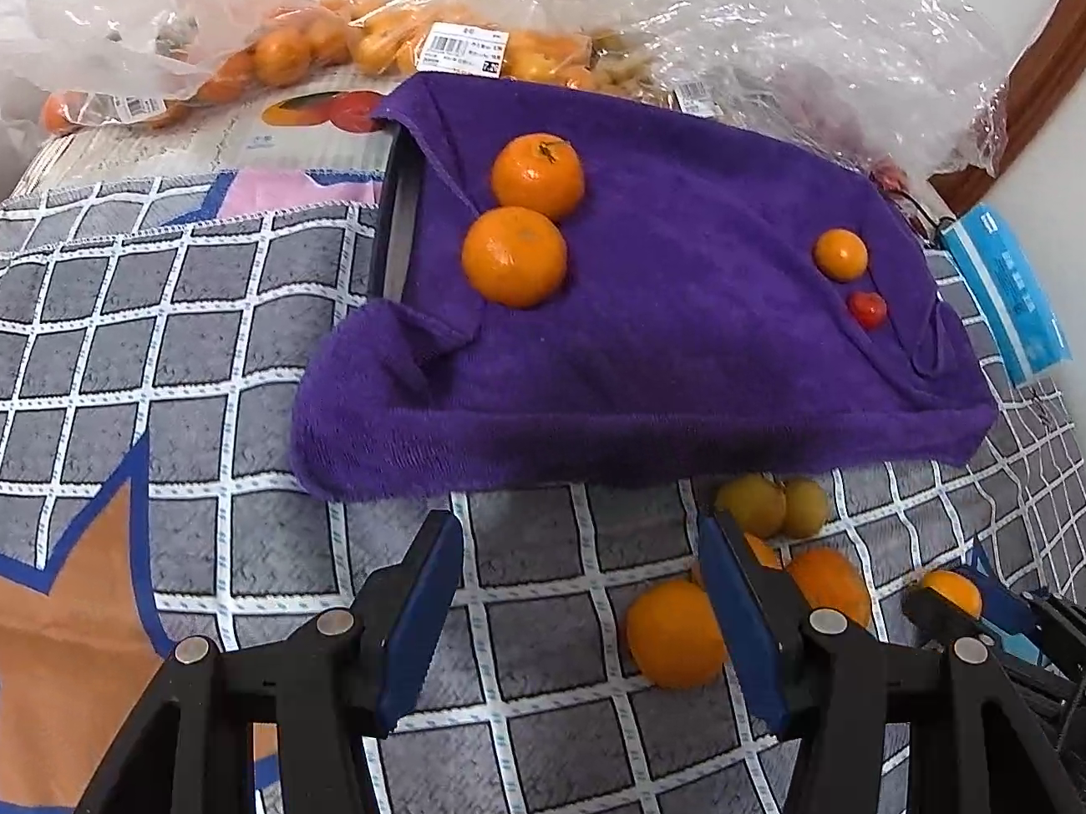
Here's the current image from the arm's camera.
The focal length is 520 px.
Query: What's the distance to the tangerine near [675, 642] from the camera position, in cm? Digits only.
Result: 13.9
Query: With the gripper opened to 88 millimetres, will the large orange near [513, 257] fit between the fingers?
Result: yes
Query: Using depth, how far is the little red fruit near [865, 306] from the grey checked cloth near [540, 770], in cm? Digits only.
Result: 27.3
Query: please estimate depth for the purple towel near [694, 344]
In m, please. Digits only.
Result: 0.224
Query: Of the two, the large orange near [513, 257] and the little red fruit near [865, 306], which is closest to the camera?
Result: large orange
